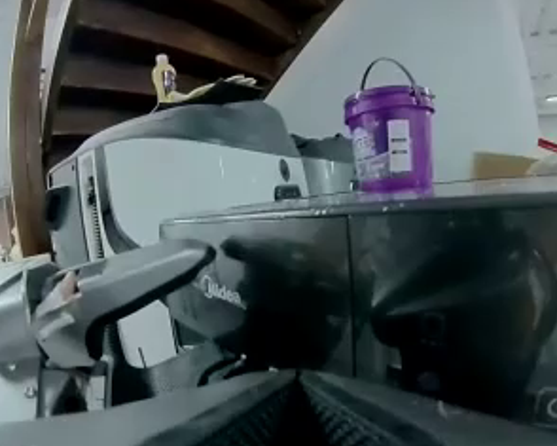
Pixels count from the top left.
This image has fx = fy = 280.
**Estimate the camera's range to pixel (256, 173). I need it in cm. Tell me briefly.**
In camera coordinates, pixel (256, 173) has a depth of 56.6 centimetres.

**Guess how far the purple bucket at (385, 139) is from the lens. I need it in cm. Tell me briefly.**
Seen from the camera, the purple bucket at (385, 139) lies at a depth of 43.7 centimetres.

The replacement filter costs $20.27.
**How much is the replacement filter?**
$20.27

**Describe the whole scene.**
A dark, glossy Midea appliance stands in the foreground with a purple pail on top of it. Behind it is a large grey and white machine with a bottle on top, beneath a wooden staircase. Dark gripper parts show along the bottom edge, and a pale wall fills the background.

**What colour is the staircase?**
Dark brown

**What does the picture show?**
A wrist or gripper camera view of a dark Midea appliance with a purple pail on it, next to a grey and white machine under wooden stairs.

